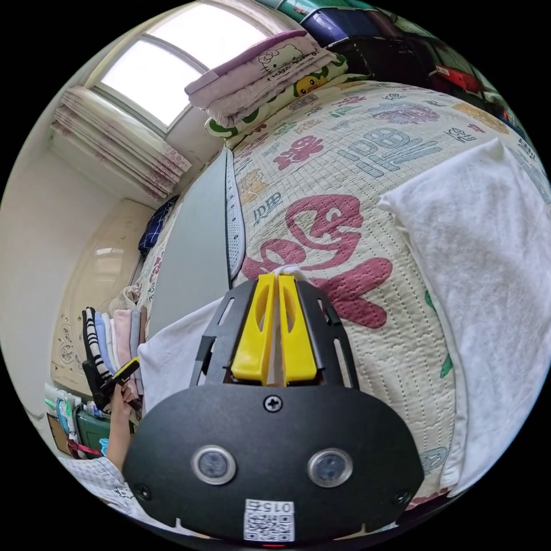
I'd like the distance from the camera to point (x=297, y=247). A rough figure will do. 11 inches or so.
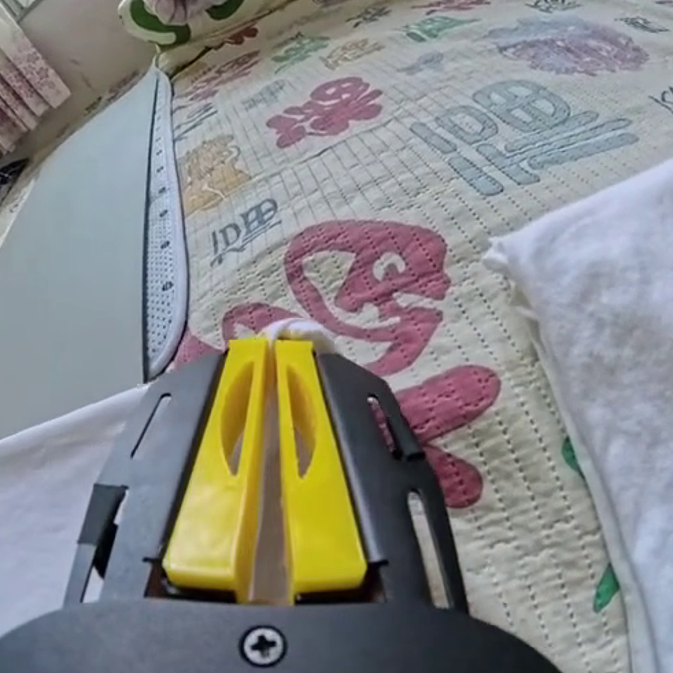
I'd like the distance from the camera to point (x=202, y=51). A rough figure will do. 41 inches or so.
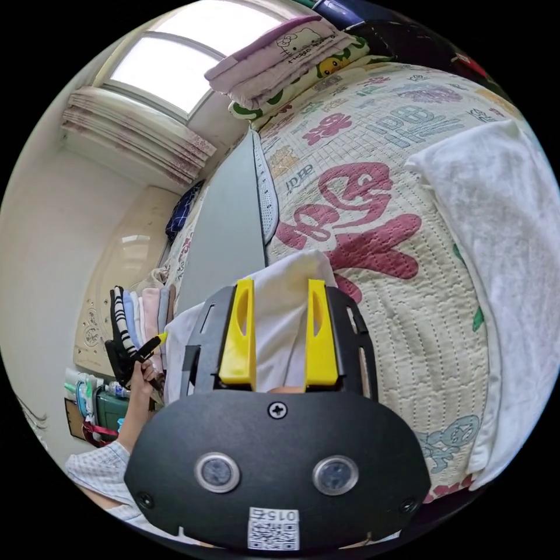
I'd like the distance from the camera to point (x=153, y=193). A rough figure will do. 76 inches or so.
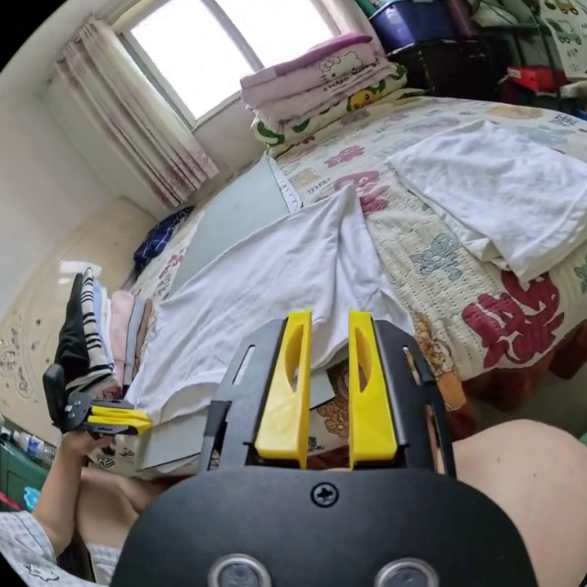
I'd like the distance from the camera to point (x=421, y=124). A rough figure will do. 29 inches or so.
